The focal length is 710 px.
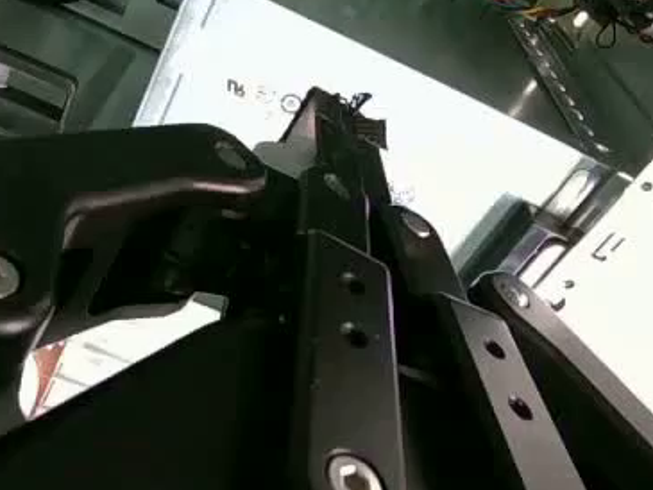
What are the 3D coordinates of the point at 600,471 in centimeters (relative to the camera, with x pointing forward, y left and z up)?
(10.2, -3.8, -3.1)

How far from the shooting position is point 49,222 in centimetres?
8.1

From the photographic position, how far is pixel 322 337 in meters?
0.081

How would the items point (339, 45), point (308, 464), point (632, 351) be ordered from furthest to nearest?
point (632, 351) > point (339, 45) > point (308, 464)

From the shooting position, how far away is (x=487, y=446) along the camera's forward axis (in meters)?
0.081

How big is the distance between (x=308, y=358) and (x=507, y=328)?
39mm

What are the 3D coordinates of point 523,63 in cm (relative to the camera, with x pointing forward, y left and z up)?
(26.9, -7.5, 6.9)

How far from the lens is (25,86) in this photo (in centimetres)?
21.0

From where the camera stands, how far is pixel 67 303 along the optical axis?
93 millimetres

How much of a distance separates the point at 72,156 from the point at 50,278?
2.5 cm

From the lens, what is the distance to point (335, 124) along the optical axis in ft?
0.500

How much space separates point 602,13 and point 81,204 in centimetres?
20.2

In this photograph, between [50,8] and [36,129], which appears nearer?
[36,129]

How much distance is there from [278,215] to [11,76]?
13.7 centimetres

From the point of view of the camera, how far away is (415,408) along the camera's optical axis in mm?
91

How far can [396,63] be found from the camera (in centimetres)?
20.1

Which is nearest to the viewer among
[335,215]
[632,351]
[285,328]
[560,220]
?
[285,328]

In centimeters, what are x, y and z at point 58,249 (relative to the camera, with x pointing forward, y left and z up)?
(7.9, 3.0, -0.1)

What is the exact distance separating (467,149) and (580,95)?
74mm

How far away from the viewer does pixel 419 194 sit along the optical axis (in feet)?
0.746

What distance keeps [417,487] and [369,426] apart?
0.011m

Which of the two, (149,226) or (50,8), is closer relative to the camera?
(149,226)
